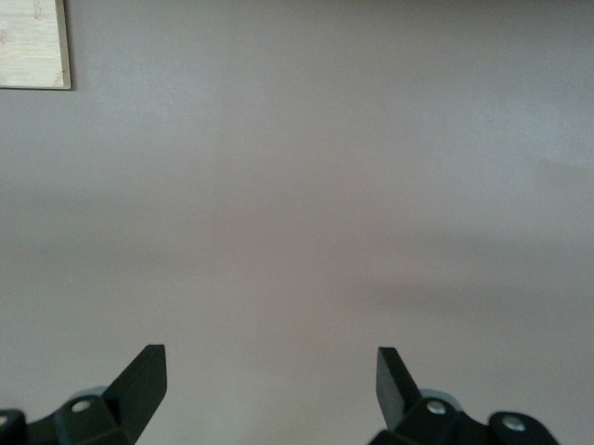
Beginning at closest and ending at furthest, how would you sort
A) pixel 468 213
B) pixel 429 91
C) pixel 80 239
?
pixel 429 91, pixel 468 213, pixel 80 239

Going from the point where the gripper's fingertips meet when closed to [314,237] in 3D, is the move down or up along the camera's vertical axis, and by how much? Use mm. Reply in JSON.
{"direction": "up", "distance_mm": 38}

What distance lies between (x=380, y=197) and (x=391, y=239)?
0.069 m

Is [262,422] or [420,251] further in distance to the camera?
[262,422]

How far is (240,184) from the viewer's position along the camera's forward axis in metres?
0.542

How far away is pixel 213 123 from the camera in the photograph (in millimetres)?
525

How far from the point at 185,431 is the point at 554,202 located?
0.719 metres

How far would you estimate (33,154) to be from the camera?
1.787 ft

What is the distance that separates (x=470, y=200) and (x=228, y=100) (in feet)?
1.260

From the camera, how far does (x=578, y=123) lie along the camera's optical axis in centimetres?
50.3

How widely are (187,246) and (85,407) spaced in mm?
466

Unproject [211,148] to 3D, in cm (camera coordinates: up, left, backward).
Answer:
(11.2, 13.1, -53.3)

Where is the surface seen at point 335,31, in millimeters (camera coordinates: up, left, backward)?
(266, -50, -492)

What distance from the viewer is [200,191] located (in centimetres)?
54.7

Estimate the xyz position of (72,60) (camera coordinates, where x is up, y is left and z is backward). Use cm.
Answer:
(23.6, 32.8, -51.4)

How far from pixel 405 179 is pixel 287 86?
217mm

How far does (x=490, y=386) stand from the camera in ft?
1.950

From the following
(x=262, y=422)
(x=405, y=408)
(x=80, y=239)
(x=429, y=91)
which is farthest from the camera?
(x=262, y=422)

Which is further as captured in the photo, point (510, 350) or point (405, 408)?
point (510, 350)

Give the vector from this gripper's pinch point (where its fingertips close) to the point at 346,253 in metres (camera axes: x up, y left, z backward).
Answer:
(0.014, -0.084, -0.394)

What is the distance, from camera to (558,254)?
0.543m

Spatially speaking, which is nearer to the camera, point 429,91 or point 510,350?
point 429,91

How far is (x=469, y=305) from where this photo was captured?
56.7 cm

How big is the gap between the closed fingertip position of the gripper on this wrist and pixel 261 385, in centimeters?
50.2

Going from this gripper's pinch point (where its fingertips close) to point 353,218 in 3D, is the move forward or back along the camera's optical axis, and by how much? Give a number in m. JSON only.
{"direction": "forward", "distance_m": 0.381}

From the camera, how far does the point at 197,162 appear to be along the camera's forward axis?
1.765ft

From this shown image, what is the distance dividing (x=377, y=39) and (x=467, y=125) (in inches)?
6.92
